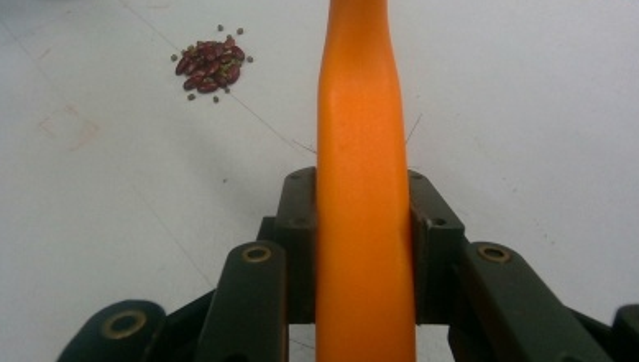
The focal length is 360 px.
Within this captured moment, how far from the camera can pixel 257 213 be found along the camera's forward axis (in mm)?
214

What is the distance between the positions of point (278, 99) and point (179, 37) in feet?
0.377

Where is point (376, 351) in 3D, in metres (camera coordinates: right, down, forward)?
(0.012, 0.036, 0.076)

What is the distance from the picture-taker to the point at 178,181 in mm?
228

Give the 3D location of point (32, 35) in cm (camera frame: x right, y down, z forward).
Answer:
(-25.4, -12.9, 31.3)

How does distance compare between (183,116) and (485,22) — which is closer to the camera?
(183,116)

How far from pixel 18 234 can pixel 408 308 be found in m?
0.245

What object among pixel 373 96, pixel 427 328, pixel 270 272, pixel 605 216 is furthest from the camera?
pixel 605 216

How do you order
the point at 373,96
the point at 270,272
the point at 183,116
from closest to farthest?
the point at 270,272 → the point at 373,96 → the point at 183,116

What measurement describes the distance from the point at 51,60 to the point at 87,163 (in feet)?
0.407

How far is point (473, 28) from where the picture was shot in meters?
0.283

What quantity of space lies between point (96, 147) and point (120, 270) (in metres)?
0.096

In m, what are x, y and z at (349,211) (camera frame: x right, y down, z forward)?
(0.007, 0.007, 0.086)

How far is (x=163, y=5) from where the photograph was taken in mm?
321

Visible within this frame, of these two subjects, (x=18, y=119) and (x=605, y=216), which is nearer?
(x=605, y=216)

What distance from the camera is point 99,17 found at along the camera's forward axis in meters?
0.319

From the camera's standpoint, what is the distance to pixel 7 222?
8.71 inches

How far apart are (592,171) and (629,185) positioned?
2.0 centimetres

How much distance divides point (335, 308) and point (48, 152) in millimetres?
259

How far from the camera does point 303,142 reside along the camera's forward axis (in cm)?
23.7

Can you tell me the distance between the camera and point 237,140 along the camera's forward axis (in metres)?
0.241

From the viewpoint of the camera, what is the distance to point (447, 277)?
7.7 cm

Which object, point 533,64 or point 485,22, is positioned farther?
point 485,22
